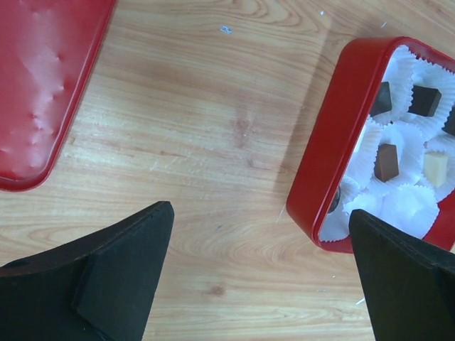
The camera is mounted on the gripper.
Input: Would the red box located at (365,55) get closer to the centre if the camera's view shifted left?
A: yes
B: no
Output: B
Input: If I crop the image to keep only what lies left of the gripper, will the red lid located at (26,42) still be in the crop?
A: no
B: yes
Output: B
